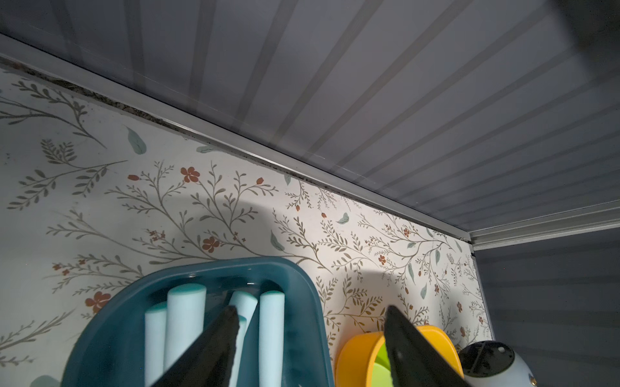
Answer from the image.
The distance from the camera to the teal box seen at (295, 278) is 20.6cm.
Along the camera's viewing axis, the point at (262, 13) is 18.3cm out.
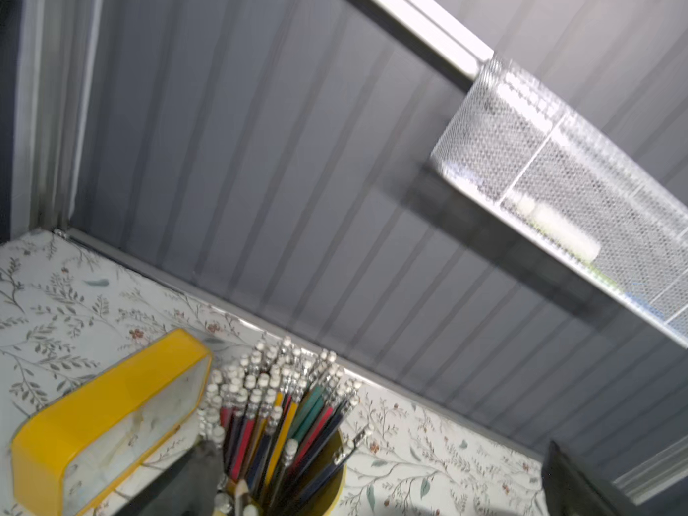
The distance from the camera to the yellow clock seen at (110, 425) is 26.7cm.
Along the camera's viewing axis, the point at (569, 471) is 7.5cm out.
